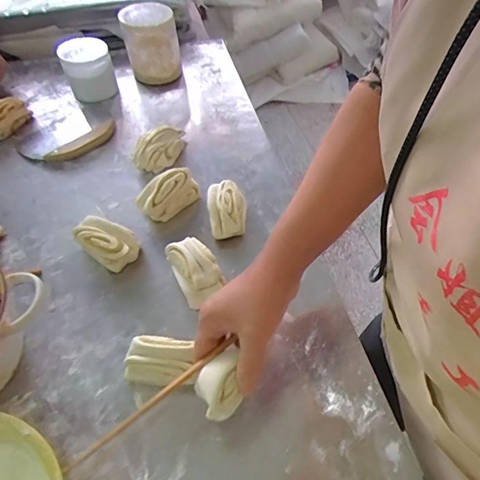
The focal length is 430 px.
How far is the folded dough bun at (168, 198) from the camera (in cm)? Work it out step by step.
Opposite edges: (142, 212), (192, 176)
Actual span ≈ 9.3 cm
Span in the image = √((192 − 142)² + (212 − 176)²) = 62 px
Depth = focal length × actual span ÷ span in the image = 430 × 9.3 ÷ 62 = 64.5 cm
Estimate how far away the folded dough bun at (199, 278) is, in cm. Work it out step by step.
Opposite edges: (168, 243), (199, 309)
Actual span ≈ 9.6 cm
Span in the image = √((199 − 168)² + (309 − 243)²) = 73 px
Depth = focal length × actual span ÷ span in the image = 430 × 9.6 ÷ 73 = 56.5 cm
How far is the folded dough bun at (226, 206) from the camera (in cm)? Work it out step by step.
Opposite edges: (226, 180), (226, 240)
Actual span ≈ 8.8 cm
Span in the image = 240 − 180 = 60 px
Depth = focal length × actual span ÷ span in the image = 430 × 8.8 ÷ 60 = 63.1 cm
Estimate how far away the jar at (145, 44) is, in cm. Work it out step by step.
Opposite edges: (142, 2), (162, 85)
Actual span ≈ 16.9 cm
Span in the image = √((162 − 142)² + (85 − 2)²) = 85 px
Depth = focal length × actual span ÷ span in the image = 430 × 16.9 ÷ 85 = 85.5 cm
